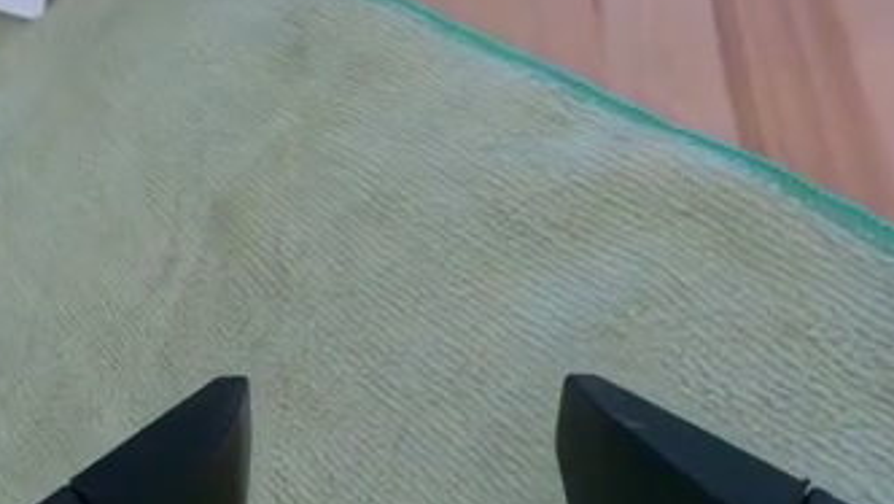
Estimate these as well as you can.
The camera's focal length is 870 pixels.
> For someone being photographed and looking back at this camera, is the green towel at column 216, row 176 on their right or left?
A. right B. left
A. right
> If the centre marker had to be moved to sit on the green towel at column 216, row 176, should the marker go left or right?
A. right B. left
B. left
